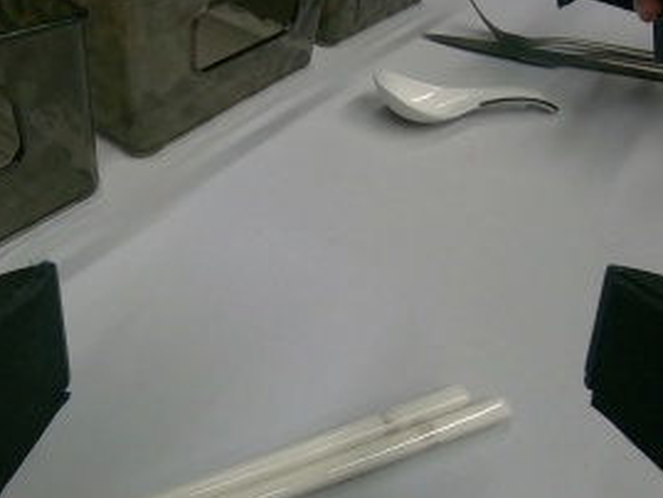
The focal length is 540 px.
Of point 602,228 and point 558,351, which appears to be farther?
point 602,228

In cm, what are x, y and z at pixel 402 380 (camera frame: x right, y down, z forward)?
(2.5, 4.6, 19.2)

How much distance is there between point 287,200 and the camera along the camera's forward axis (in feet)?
0.805

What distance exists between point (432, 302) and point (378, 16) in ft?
0.871

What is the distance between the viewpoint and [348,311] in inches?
8.19

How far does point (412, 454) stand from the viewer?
0.173 m

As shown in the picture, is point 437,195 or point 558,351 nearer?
point 558,351

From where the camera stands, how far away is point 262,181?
0.252m

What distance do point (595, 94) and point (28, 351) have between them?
40.3 cm

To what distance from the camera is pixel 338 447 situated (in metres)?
0.170

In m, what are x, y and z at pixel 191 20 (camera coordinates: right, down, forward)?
(-0.060, -0.097, 0.223)

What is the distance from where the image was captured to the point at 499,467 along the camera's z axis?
6.98 inches

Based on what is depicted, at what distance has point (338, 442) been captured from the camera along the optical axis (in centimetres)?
17.0

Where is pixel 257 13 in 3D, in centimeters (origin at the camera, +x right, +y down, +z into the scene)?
(-4.9, -15.4, 34.6)

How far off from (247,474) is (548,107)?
0.299m

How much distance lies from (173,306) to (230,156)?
95 mm

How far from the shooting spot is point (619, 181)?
1.030ft

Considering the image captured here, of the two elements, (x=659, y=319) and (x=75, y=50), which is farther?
(x=75, y=50)

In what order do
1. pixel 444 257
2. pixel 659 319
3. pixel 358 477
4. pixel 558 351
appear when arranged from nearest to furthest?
pixel 659 319 < pixel 358 477 < pixel 558 351 < pixel 444 257

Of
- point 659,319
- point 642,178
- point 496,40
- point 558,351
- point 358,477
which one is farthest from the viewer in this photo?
point 496,40

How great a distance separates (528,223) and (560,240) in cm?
1.6

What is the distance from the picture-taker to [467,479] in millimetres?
172

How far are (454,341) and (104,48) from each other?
183 millimetres
